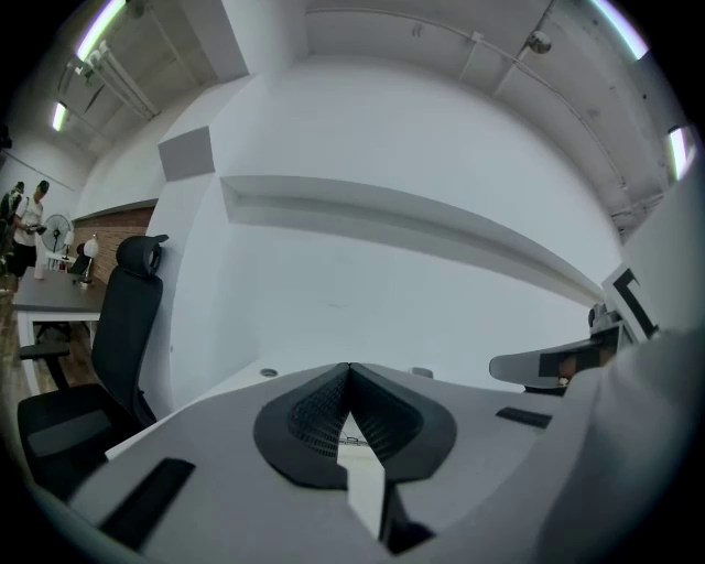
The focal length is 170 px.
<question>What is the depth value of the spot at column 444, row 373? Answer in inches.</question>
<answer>24.1 in or so.</answer>
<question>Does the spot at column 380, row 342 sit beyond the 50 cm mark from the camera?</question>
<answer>yes</answer>
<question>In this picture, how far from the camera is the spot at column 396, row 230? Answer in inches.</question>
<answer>It's 26.3 in away.</answer>
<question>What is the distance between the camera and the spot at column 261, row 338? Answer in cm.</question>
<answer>Around 60.8 cm.</answer>
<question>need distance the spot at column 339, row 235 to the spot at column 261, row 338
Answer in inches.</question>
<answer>Roughly 20.9 in.</answer>
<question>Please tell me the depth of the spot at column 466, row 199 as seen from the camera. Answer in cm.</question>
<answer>It's 53.0 cm away.</answer>
